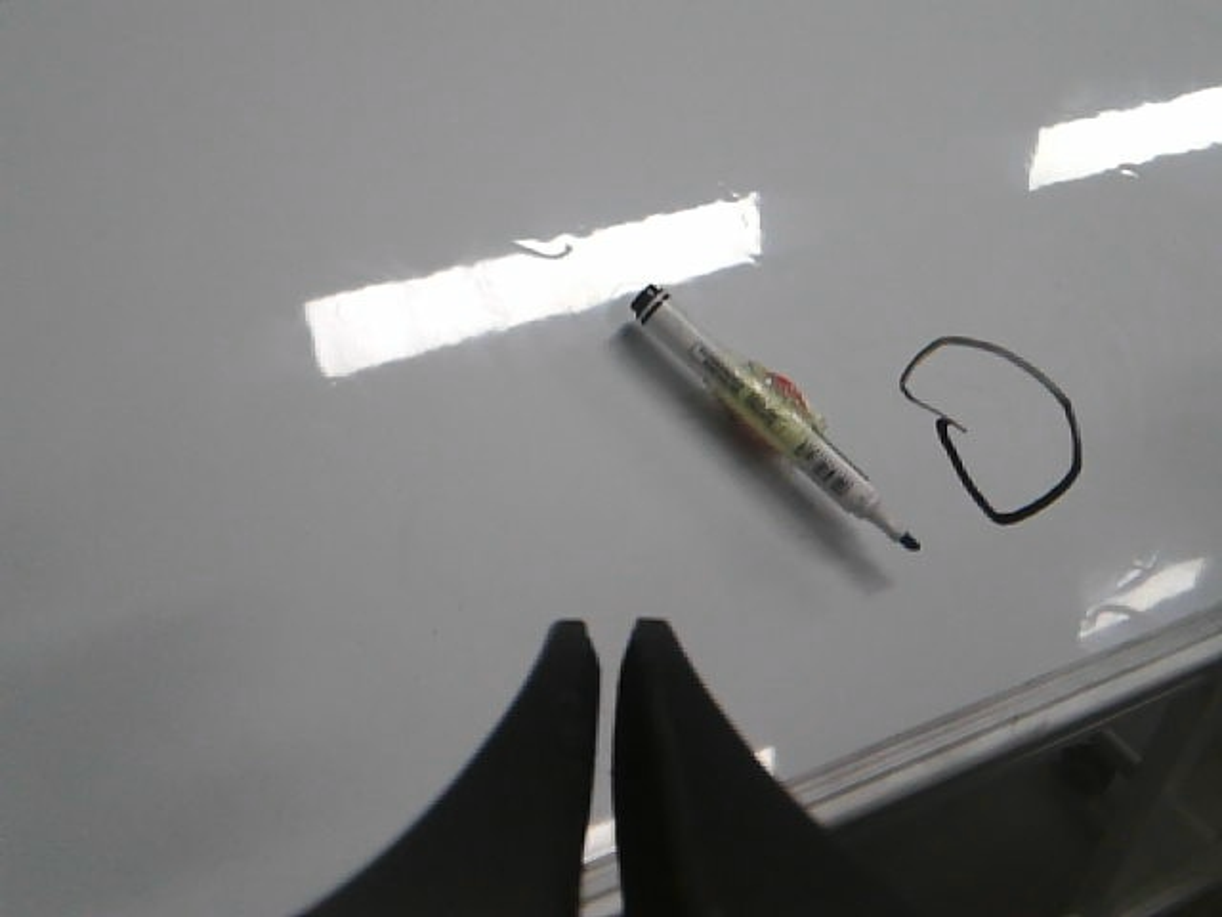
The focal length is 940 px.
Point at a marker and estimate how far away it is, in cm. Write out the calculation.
Pixel: (757, 396)
Endpoints: (640, 292), (881, 503)
Span in pixels = √((881 − 640)² + (503 − 292)²) = 320 px
Real span ≈ 11.7 cm
Depth = focal length × real span / span in pixels = 940 × 11.7 / 320 = 34.4 cm
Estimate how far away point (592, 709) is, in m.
0.093
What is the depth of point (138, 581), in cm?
29.4
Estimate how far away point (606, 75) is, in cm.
39.0
